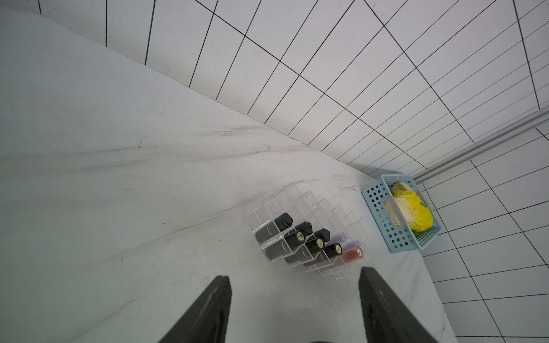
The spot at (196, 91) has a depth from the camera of 415 mm.
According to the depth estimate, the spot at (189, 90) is 380 mm from the camera.
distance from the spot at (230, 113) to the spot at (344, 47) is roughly 264 mm
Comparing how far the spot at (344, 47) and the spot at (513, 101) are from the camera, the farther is the spot at (513, 101).
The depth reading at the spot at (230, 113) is 421 mm.
